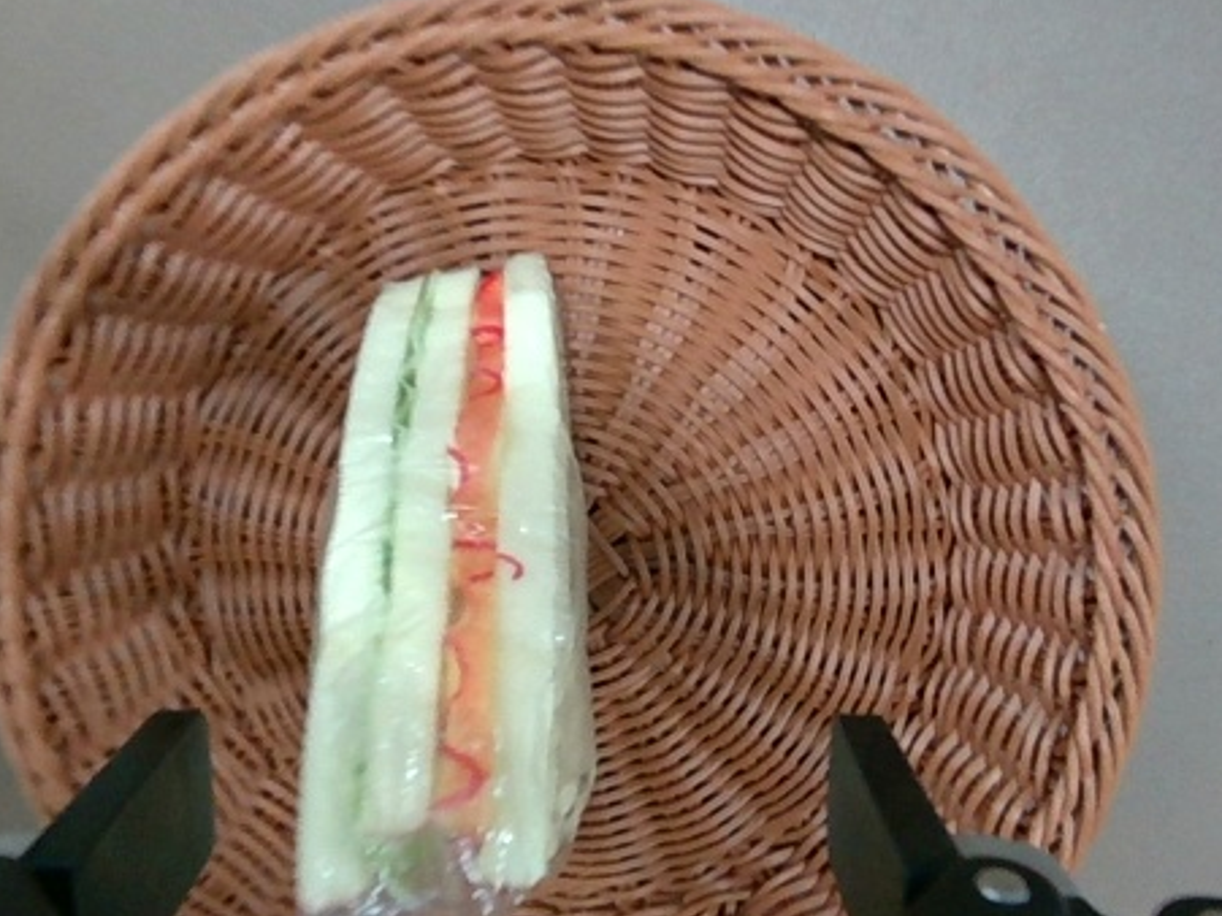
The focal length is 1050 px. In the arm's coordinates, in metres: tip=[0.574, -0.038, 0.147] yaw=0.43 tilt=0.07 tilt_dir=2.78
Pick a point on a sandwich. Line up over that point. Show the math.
Sandwich: at (451, 597)
Where the gripper would land: (559, 617)
Gap right in the picture: about -0.022 m
Gap up in the picture: about 0.006 m
Picture right, in the arm's axes = (cos(yaw), sin(yaw)) = (cos(0.43), sin(0.43)) = (0.909, 0.417)
Picture up, in the arm's axes = (-sin(yaw), cos(yaw)) = (-0.417, 0.909)
Move = gap right * picture right + gap up * picture up = -0.022 * (0.909, 0.417) + 0.006 * (-0.417, 0.909) = (-0.022, -0.004) m
Goal = tip + move = (0.574, -0.038) + (-0.022, -0.004) = (0.552, -0.042) m
Length of the move = sqrt((-0.022)^2 + (-0.004)^2) = 0.022 m
Lined up to begin with (within 0.02 m)? 0.022 >= 0.02, so no
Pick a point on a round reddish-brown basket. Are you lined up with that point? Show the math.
Round reddish-brown basket: at (871, 410)
Where the gripper would land: (559, 617)
Gap right in the picture: about 0.079 m
Gap up in the picture: about 0.032 m
Picture right, in the arm's axes = (cos(yaw), sin(yaw)) = (cos(0.43), sin(0.43)) = (0.909, 0.417)
Picture up, in the arm's axes = (-sin(yaw), cos(yaw)) = (-0.417, 0.909)
Move = gap right * picture right + gap up * picture up = 0.079 * (0.909, 0.417) + 0.032 * (-0.417, 0.909) = (0.058, 0.062) m
Goal = tip + move = (0.574, -0.038) + (0.058, 0.062) = (0.632, 0.024) m
Length of the move = sqrt(0.058^2 + 0.062^2) = 0.085 m
Lined up (within 0.02 m)? 0.085 >= 0.02, so no
